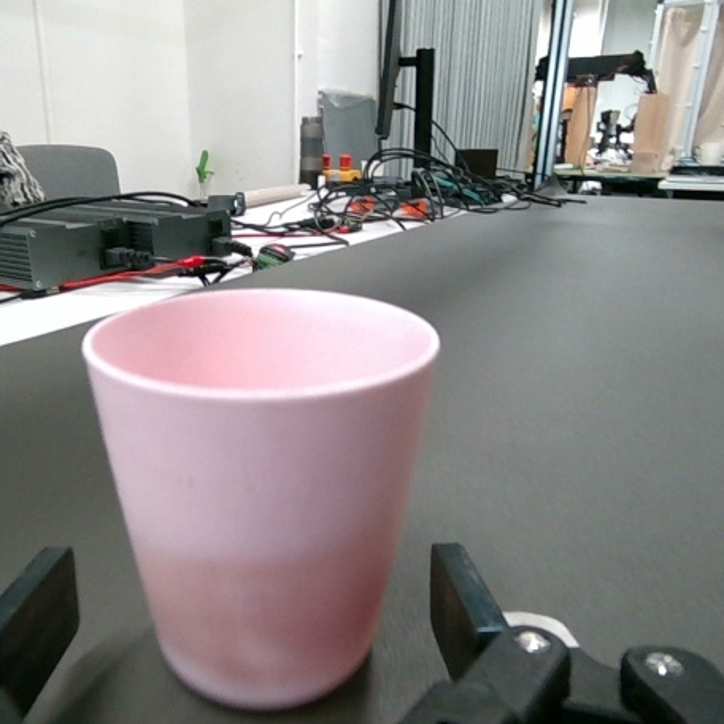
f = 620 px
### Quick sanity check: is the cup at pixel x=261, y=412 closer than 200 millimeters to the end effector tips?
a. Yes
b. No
a

